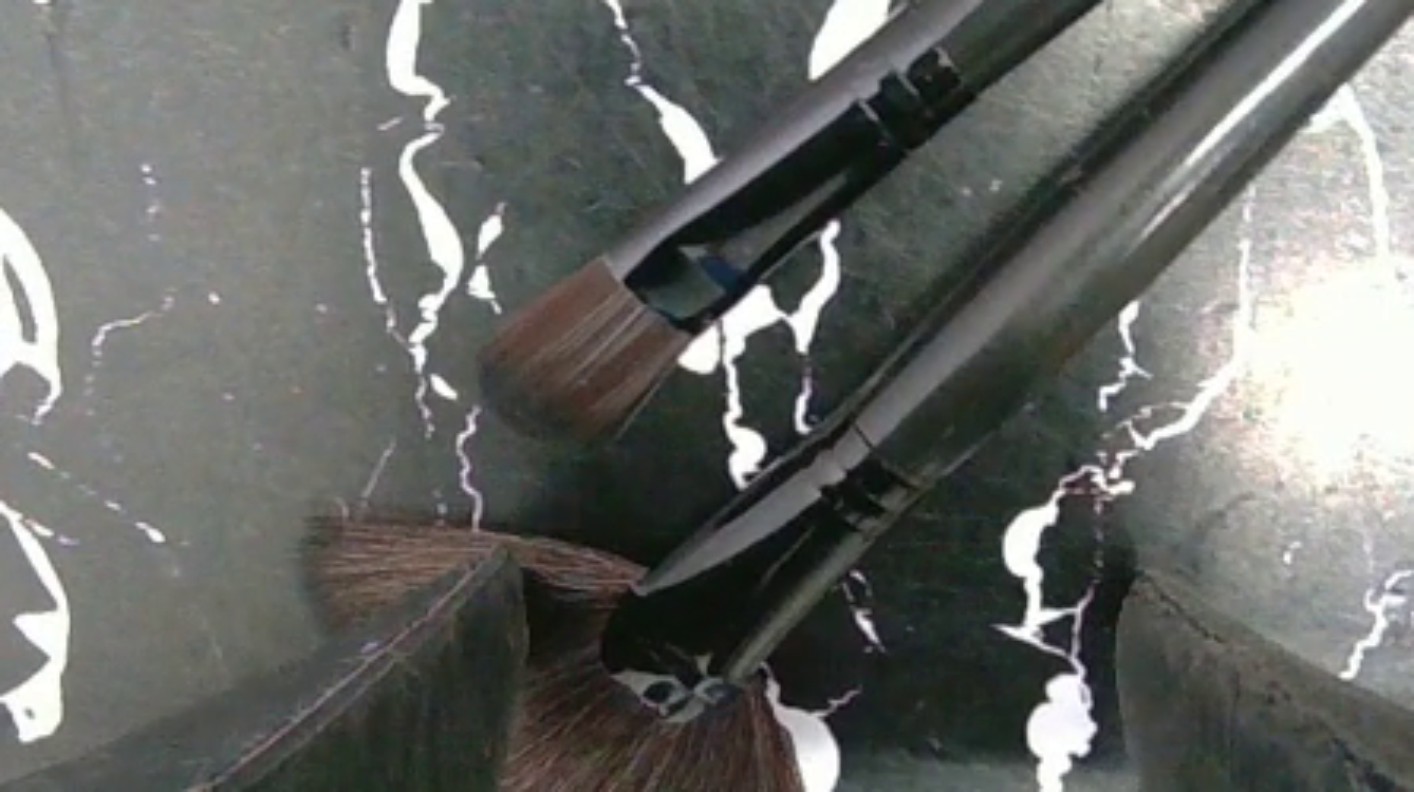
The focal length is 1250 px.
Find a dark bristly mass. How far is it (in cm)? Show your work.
Location: (584, 353)
Edge pixels: (521, 310), (633, 412)
Apparent span = √((633 − 521)² + (412 − 310)²) = 151 px
Real span ≈ 1.7 cm
Distance from the camera = focal length × real span / apparent span = 1250 × 1.7 / 151 = 14.1 cm
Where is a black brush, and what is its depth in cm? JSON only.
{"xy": [692, 638], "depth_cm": 14.9}
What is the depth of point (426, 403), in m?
0.148
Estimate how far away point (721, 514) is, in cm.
14.9
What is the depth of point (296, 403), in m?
0.150
